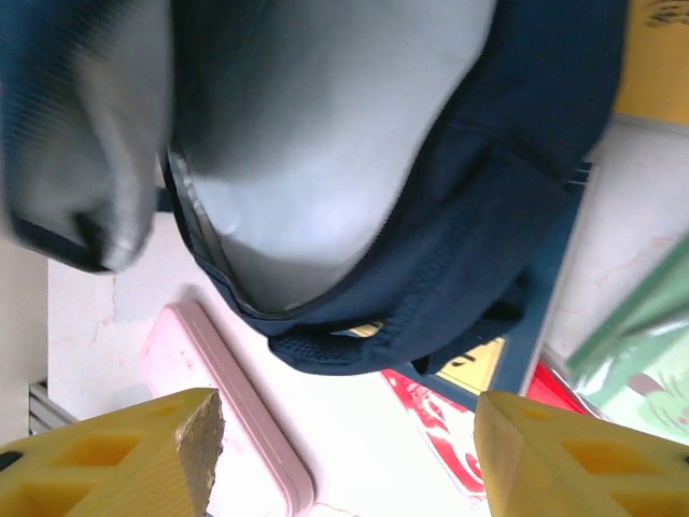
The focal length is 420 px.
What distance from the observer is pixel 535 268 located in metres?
0.194

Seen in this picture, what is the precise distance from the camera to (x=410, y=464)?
256mm

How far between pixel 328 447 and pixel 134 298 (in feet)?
0.924

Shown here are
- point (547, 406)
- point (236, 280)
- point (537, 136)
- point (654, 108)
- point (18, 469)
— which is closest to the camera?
point (18, 469)

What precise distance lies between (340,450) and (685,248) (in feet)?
0.748

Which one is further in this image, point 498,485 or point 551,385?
point 551,385

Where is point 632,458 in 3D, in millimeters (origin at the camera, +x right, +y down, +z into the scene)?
(45, 31, 65)

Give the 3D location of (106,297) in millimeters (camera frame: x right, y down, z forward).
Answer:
(-277, 46, 493)

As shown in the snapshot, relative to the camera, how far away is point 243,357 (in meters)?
0.347

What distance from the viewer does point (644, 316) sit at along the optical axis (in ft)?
0.546

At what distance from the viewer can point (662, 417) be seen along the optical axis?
16.7 cm

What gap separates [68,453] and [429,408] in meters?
0.204

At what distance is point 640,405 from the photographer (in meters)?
0.170

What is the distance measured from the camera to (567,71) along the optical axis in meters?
0.119

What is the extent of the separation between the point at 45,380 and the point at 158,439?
2.484 ft

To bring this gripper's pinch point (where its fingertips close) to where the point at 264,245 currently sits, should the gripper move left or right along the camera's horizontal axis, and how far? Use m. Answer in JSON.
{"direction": "left", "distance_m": 0.039}

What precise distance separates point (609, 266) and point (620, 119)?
0.065 metres

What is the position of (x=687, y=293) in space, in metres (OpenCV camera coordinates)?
(0.130, 0.013, 0.158)

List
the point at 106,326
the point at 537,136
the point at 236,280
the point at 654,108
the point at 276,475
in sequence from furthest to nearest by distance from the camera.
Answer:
the point at 106,326
the point at 276,475
the point at 236,280
the point at 654,108
the point at 537,136

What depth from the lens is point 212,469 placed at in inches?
3.56

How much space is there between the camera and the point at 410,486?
256mm

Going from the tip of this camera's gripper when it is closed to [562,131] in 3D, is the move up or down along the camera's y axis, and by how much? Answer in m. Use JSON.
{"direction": "up", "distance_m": 0.070}

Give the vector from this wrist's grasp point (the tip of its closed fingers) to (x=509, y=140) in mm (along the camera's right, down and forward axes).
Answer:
(44, -65, 19)

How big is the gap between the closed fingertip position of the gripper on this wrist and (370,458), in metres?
0.204

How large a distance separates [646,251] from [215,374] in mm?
291

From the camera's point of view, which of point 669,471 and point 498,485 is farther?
point 498,485

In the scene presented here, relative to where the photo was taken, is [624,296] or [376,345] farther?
[624,296]
